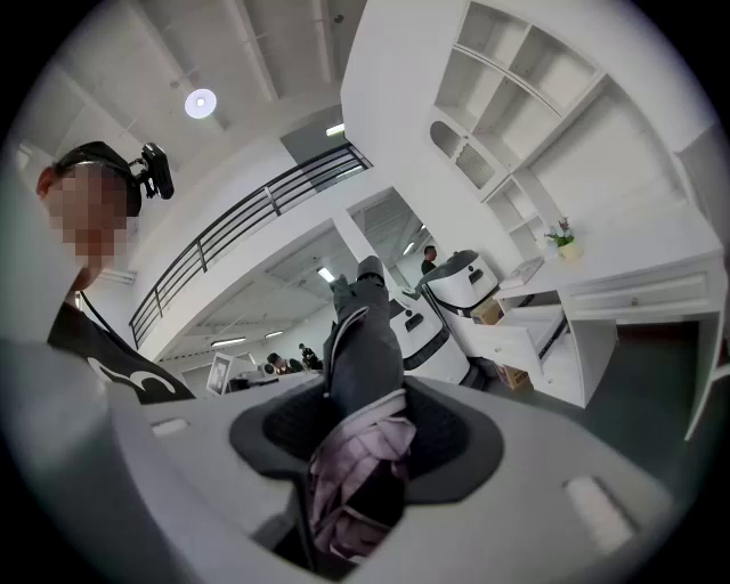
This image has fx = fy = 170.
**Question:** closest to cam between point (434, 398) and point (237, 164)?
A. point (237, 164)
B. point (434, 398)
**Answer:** B

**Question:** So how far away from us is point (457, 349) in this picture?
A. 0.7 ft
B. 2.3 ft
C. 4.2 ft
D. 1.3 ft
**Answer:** C

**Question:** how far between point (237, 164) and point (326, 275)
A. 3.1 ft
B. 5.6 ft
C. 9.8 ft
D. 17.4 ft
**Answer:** C

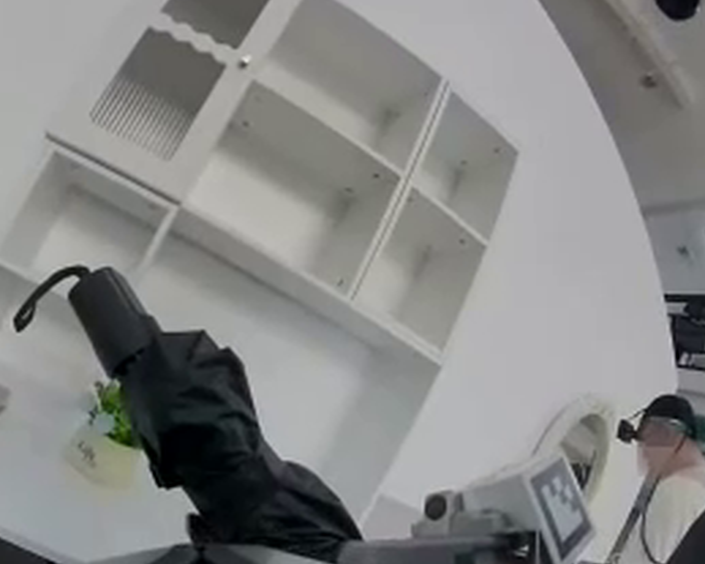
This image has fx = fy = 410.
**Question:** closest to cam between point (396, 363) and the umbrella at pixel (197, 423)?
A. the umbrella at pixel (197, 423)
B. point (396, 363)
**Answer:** A

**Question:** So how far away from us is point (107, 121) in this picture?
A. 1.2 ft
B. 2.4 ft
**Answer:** B

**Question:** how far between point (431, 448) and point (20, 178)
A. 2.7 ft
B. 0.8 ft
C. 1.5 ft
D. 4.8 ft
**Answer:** D

